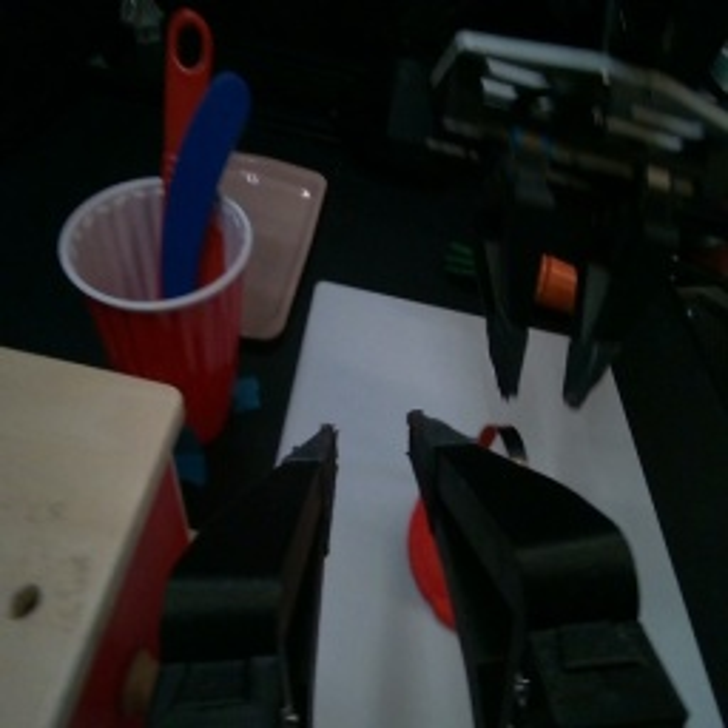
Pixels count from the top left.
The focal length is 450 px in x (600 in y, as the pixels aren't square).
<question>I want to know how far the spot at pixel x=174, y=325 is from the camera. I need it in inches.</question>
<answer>8.7</answer>
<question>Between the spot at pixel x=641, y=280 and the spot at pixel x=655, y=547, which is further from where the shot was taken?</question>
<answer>spot at pixel x=655, y=547</answer>
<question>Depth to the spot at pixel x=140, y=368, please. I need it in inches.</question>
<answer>9.3</answer>
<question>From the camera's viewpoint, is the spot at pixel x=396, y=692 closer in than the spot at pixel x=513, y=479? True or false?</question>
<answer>False</answer>
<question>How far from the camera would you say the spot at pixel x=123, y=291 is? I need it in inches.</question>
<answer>10.8</answer>
